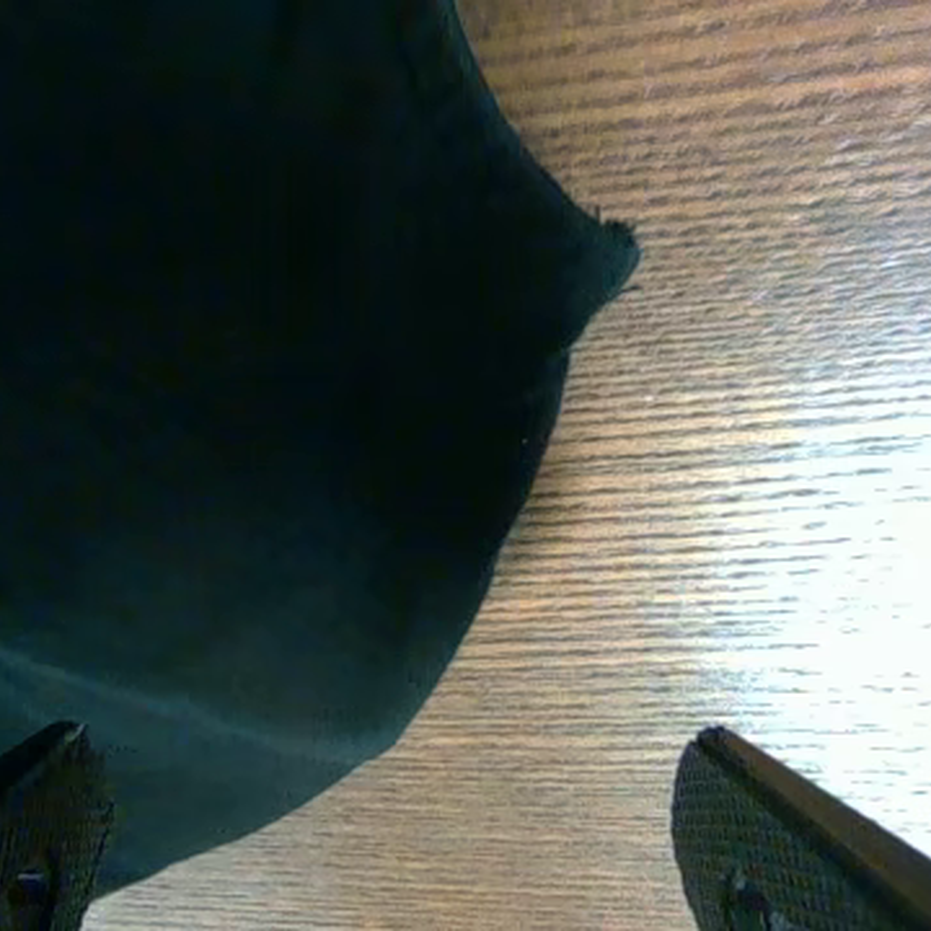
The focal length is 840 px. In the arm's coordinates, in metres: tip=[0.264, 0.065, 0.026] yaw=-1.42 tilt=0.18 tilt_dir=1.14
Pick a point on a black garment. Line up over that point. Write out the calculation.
Black garment: pixel (89, 293)
Where the gripper would land: (419, 630)
Offset right in the image ≈ -0.046 m
Offset up in the image ≈ 0.048 m
Image right, in the arm's axes = (cos(yaw), sin(yaw)) = (cos(-1.42), sin(-1.42)) = (0.150, -0.989)
Image up, in the arm's axes = (-sin(yaw), cos(yaw)) = (0.989, 0.150)
Move = offset right × image right + offset up × image up = -0.046 × (0.150, -0.989) + 0.048 × (0.989, 0.150) = (0.041, 0.053) m
Goal = tip + move = (0.264, 0.065) + (0.041, 0.053) = (0.305, 0.118) m
Length of the move = √(0.041² + 0.053²) = 0.067 m
Lined up to begin with (within 0.02 m)? 0.067 ≥ 0.02, so no
